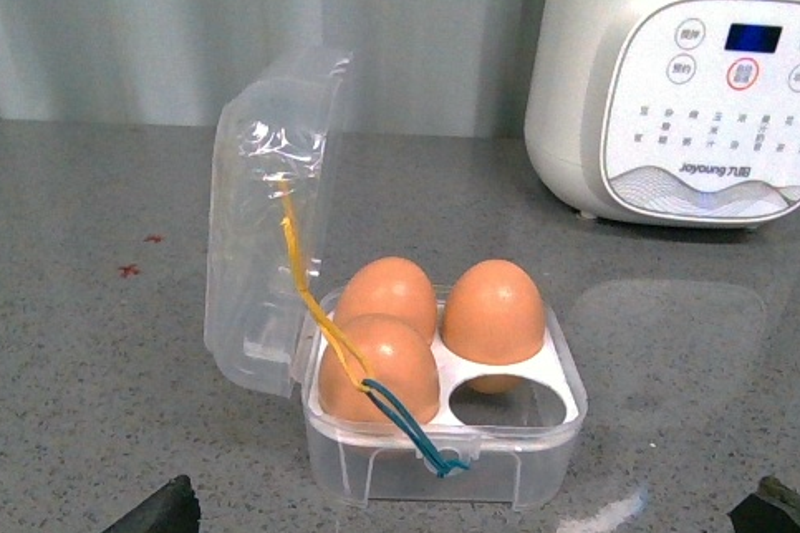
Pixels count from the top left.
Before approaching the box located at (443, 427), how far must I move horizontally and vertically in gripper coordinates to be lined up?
Right by 0.3 cm / down by 6.0 cm.

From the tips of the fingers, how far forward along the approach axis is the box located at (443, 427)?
10.3 cm.

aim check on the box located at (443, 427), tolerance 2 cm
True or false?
False.

